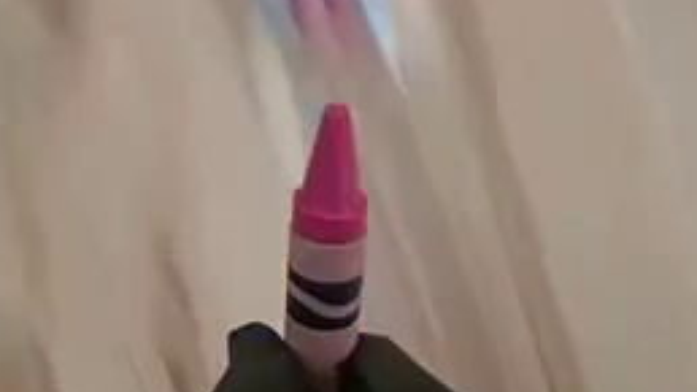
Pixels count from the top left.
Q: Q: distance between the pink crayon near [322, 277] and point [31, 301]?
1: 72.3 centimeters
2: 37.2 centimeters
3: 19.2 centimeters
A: 3
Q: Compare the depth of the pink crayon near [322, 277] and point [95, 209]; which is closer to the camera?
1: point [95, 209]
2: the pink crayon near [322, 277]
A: 2
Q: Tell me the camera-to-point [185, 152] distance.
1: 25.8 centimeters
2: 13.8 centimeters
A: 1
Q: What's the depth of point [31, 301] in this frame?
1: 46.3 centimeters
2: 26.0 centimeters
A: 2
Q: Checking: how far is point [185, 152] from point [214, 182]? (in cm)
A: 1.4 centimeters
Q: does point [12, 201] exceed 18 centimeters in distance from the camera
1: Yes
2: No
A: 1
